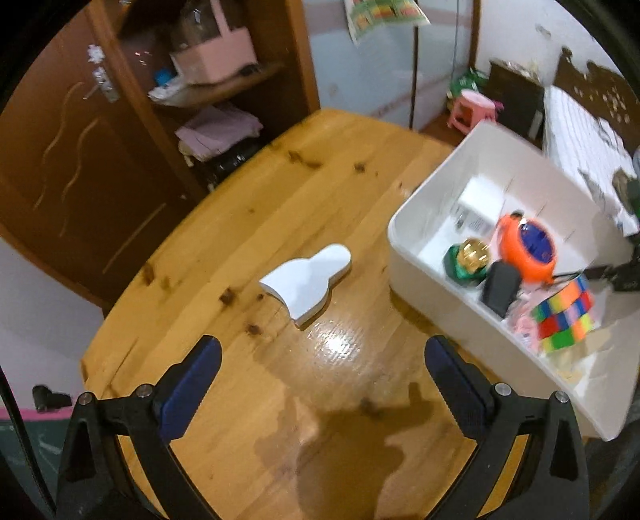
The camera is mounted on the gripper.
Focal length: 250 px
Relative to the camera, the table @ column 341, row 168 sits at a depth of 31.2 cm.
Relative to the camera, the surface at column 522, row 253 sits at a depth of 18.2 cm.
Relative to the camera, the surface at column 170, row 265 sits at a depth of 27.6 cm.
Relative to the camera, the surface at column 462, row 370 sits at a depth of 7.6 cm.
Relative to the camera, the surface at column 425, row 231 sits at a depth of 23.6 cm.
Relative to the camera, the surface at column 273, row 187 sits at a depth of 31.1 cm.
